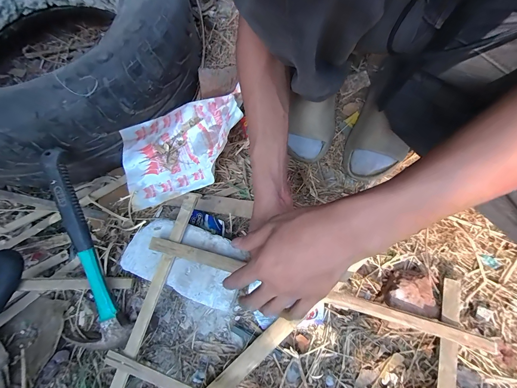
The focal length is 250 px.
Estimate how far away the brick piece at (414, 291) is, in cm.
39.0
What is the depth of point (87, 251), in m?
0.39
